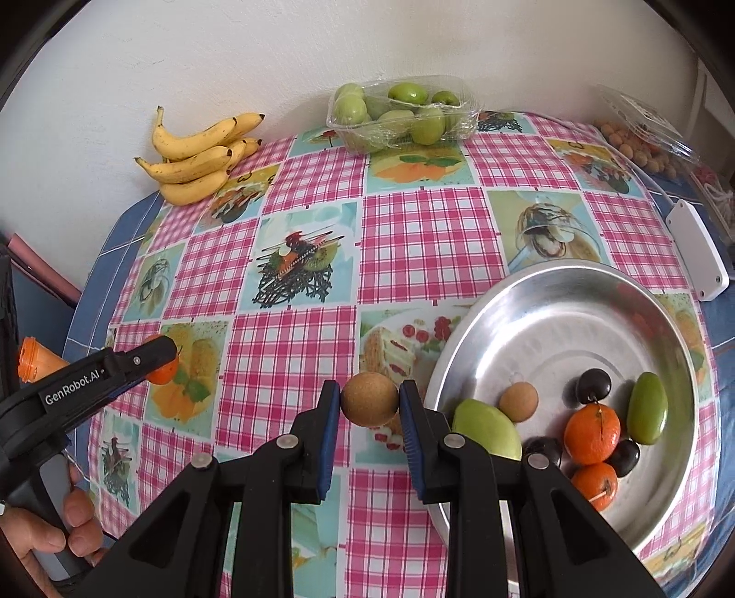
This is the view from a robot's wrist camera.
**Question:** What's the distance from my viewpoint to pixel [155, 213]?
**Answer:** 16.6 inches.

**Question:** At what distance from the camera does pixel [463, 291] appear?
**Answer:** 8.3 inches.

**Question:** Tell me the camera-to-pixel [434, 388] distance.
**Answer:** 6.2 inches.

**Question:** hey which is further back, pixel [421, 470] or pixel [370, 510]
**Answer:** Pixel [370, 510].

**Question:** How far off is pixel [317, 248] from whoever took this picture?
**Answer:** 10.4 inches.

